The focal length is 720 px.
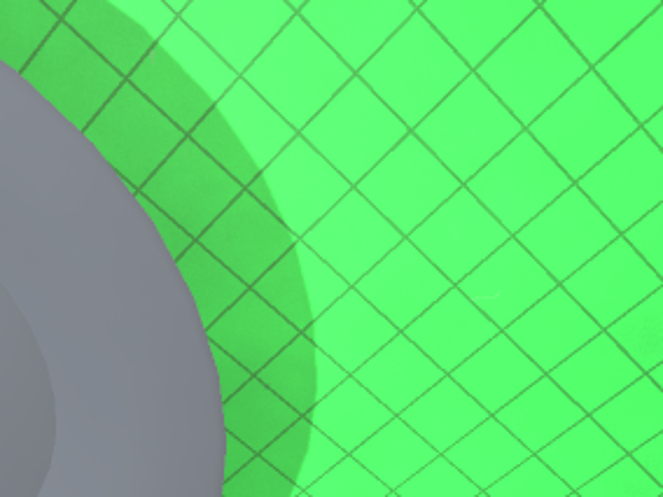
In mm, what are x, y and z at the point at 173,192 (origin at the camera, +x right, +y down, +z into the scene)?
(-45, -16, 202)

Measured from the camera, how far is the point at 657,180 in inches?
8.11

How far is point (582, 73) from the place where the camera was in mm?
195

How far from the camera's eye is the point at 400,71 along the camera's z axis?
19.3 cm

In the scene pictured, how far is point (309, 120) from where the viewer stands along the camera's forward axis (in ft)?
0.64

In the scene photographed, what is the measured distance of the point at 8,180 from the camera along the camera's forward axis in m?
0.18

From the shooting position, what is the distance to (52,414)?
0.22m

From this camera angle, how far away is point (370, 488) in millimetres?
239

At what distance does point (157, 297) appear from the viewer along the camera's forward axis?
0.19 metres

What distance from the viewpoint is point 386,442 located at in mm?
233
